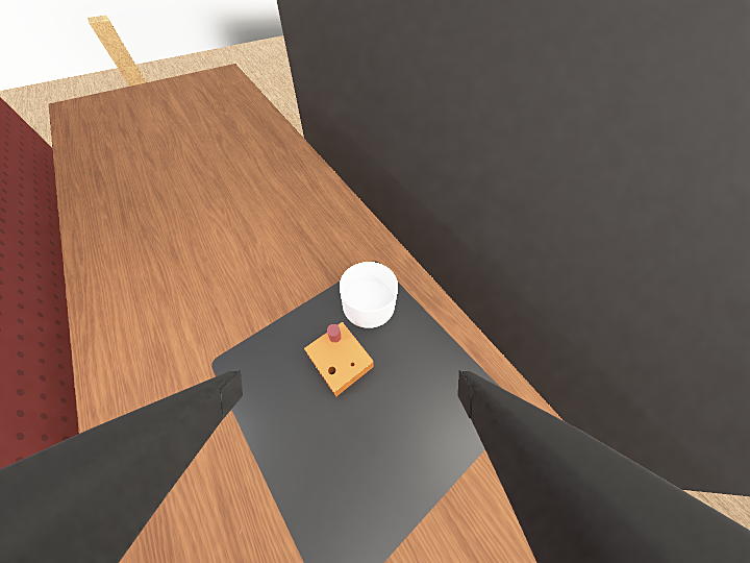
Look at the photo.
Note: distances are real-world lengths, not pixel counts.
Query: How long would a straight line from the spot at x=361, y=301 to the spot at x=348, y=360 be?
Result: roughly 5 in
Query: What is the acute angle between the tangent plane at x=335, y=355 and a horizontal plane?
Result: roughly 0°
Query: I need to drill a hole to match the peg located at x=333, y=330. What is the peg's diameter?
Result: roughly 1 in
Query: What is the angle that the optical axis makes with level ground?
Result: roughly 58°
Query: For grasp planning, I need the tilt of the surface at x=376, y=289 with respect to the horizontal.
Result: roughly 1°
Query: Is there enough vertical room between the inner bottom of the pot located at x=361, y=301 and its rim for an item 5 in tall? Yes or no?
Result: no
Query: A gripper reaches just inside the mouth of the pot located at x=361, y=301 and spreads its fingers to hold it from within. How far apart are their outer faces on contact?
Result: roughly 4 in
